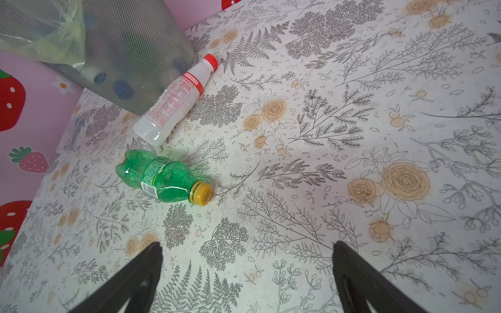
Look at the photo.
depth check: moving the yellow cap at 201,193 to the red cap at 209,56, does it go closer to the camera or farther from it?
farther

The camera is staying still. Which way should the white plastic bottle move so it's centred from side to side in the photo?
right

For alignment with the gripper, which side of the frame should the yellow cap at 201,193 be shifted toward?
right

